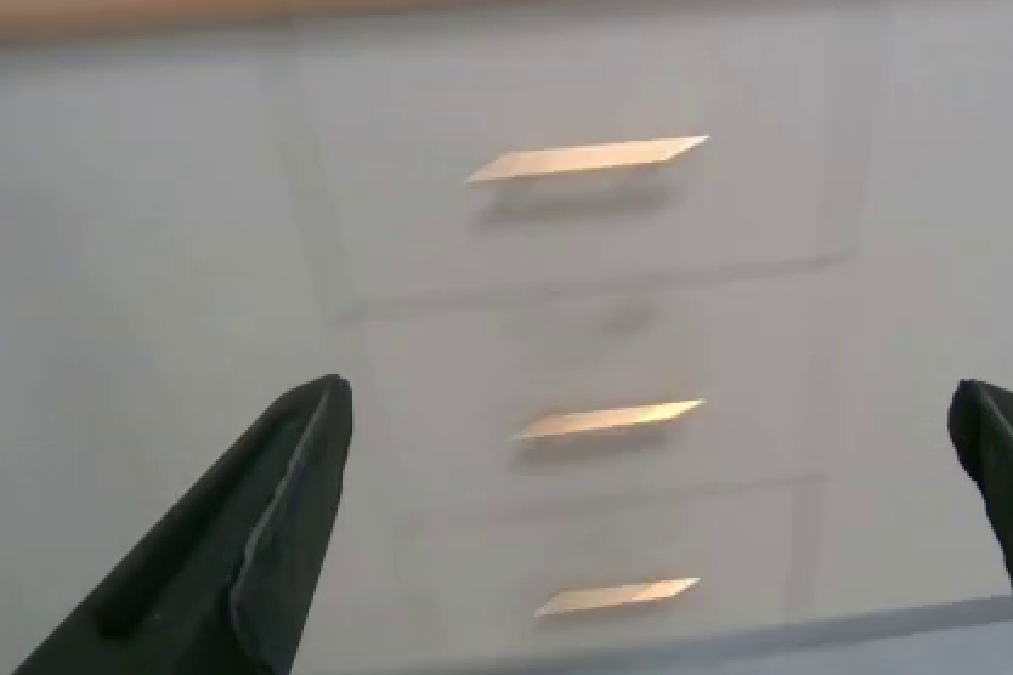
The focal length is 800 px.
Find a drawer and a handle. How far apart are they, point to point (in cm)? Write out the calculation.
Drawer: pixel (448, 91), depth ≈ 54.3 cm
Handle: pixel (632, 154), depth ≈ 58.2 cm
Offset in the image plane ≈ 13.1 cm
Depth offset = 58.2 − 54.3 = 3.9 cm
Distance = √(offset in the image plane² + depth offset²) = √(13.1² + 3.9²) = 13.7 cm
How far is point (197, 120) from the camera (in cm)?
52.7
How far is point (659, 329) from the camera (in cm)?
67.6
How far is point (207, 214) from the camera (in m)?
0.561
